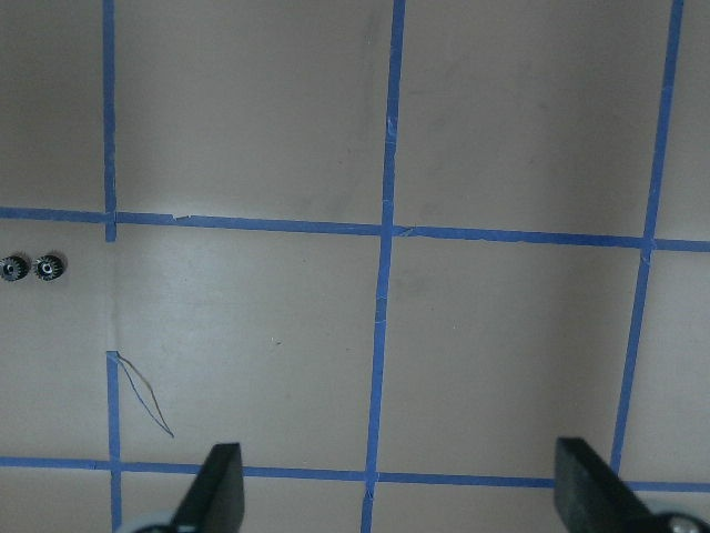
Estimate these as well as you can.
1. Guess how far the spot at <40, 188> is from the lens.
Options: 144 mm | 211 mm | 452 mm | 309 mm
452 mm
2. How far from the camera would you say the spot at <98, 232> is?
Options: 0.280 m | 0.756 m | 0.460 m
0.460 m
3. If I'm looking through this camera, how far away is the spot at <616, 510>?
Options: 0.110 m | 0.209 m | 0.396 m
0.110 m
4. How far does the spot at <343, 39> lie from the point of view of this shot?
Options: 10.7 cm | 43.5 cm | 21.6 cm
43.5 cm
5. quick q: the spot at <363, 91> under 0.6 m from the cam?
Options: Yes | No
Yes
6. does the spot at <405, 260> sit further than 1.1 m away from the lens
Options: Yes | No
No
